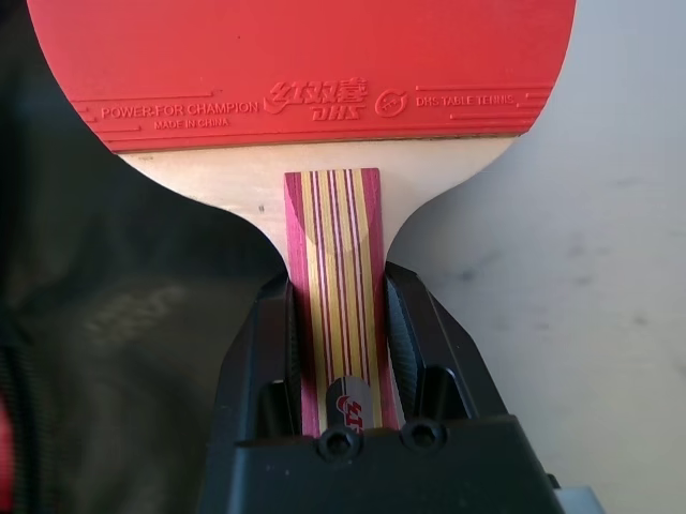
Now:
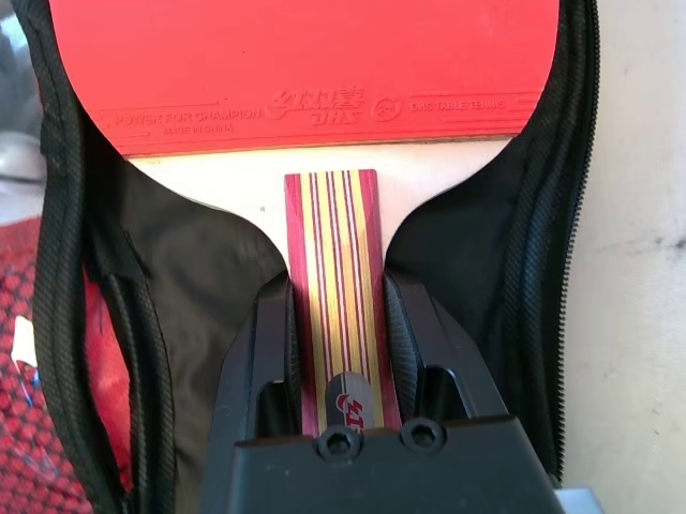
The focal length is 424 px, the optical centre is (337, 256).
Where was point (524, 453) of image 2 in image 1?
on the gripper
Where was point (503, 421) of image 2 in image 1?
on the gripper
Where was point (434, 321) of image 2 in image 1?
on the gripper
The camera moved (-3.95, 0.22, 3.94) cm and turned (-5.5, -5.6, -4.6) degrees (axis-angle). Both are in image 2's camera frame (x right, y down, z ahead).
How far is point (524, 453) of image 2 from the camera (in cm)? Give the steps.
Same point in image 1: it moves with the camera, so can't triangulate
Depth by eye ≈ 6.0 cm
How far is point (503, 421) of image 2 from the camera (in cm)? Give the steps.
Same point in image 1: it moves with the camera, so can't triangulate
Depth by eye ≈ 6.4 cm
